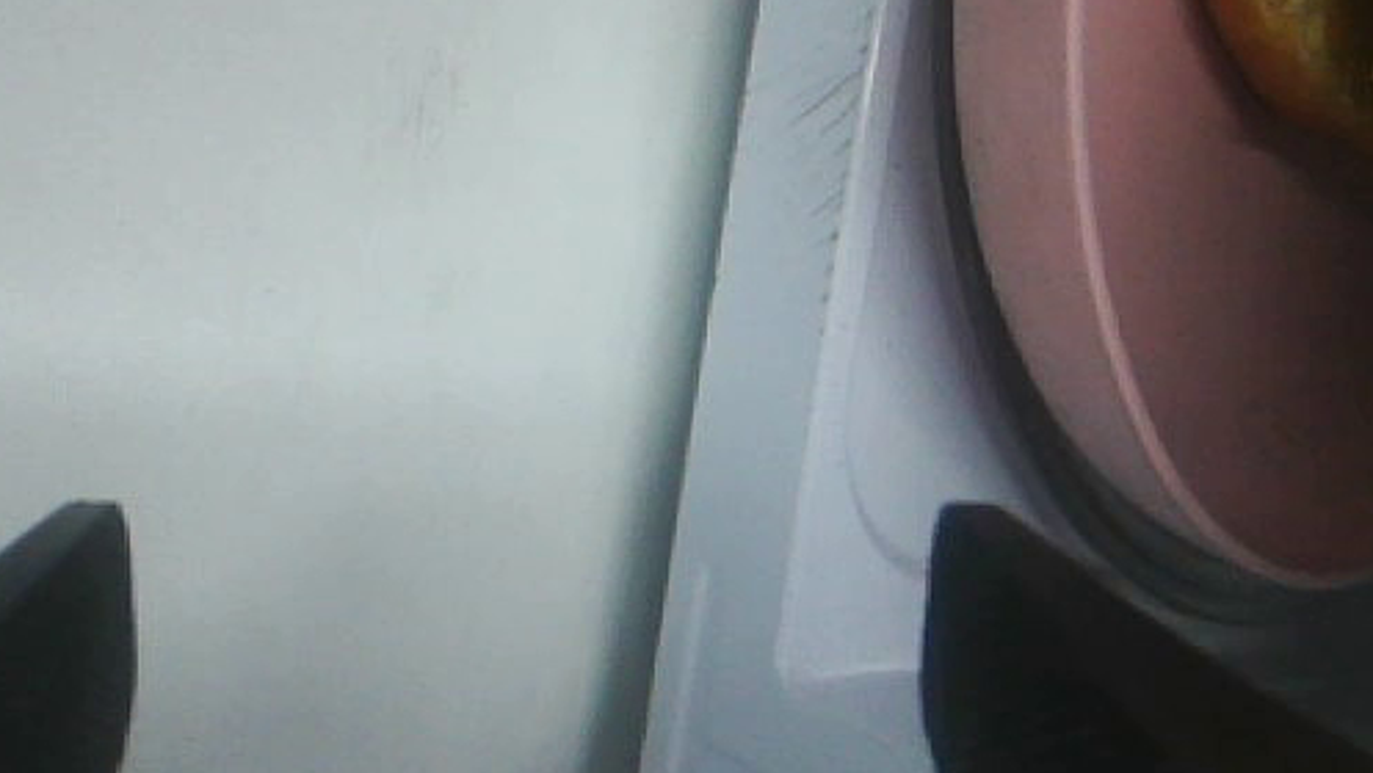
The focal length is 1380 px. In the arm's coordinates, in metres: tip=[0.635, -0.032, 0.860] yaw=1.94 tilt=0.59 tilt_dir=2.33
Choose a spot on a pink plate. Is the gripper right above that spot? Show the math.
Pink plate: at (1208, 277)
Where the gripper would land: (155, 357)
Gap right in the picture ≈ 0.187 m
Gap up in the picture ≈ 0.005 m
Picture right, in the arm's axes = (cos(yaw), sin(yaw)) = (cos(1.94), sin(1.94)) = (-0.361, 0.933)
Picture up, in the arm's axes = (-sin(yaw), cos(yaw)) = (-0.933, -0.361)
Move = gap right * picture right + gap up * picture up = 0.187 * (-0.361, 0.933) + 0.005 * (-0.933, -0.361) = (-0.072, 0.173) m
New position = tip + move = (0.635, -0.032) + (-0.072, 0.173) = (0.563, 0.141) m
Distance to move = sqrt((-0.072)^2 + 0.173^2) = 0.187 m
Lined up (within 0.02 m)? 0.187 >= 0.02, so no
